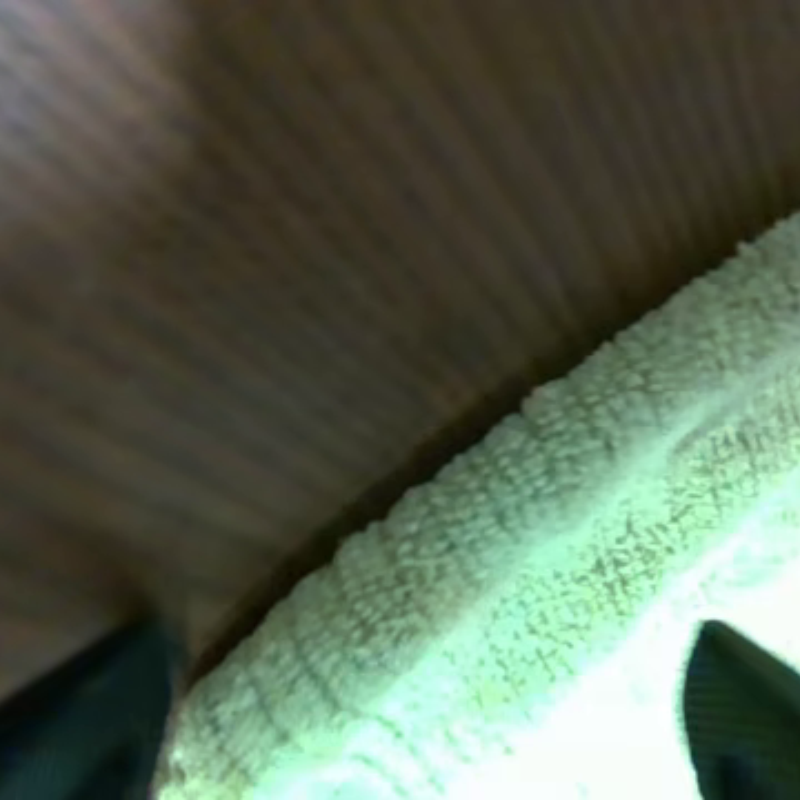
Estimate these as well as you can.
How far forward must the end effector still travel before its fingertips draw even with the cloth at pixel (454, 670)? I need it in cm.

0.6 centimetres

